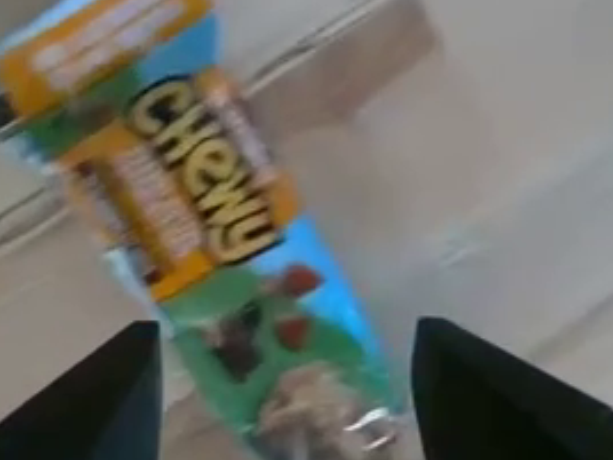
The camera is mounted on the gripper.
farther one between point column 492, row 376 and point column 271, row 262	point column 271, row 262
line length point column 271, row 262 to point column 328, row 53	40 millimeters
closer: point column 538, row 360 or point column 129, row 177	point column 129, row 177
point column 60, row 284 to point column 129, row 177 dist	31 millimeters
